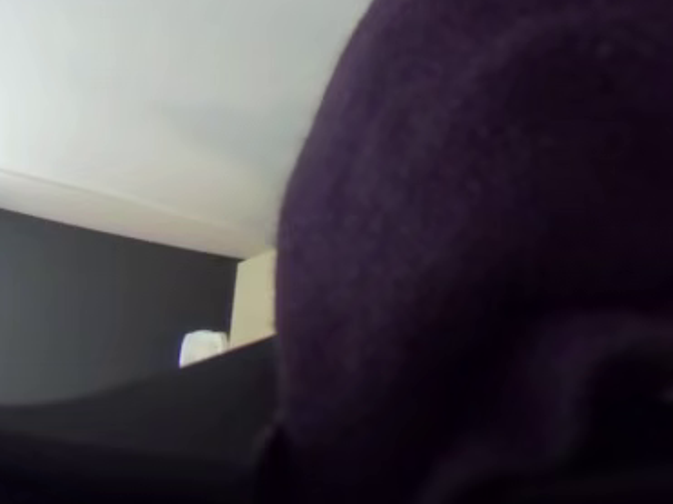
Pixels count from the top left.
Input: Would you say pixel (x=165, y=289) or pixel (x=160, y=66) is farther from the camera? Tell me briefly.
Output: pixel (x=165, y=289)
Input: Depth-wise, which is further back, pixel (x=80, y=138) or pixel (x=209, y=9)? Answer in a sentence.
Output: That's pixel (x=80, y=138).
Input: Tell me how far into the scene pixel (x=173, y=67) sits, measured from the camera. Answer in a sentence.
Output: That's 64.6 centimeters.
